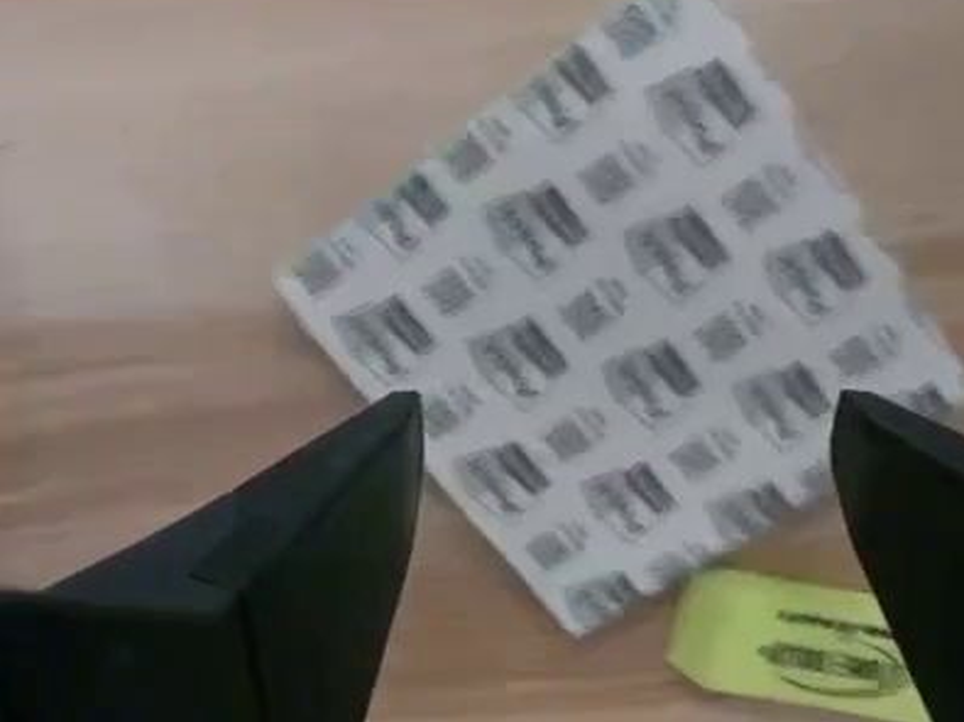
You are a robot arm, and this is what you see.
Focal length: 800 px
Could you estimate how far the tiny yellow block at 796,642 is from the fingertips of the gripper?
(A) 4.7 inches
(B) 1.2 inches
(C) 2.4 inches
C
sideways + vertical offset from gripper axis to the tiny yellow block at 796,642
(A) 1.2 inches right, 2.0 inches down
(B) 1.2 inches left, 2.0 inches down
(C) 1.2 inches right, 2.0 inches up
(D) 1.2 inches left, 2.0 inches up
A
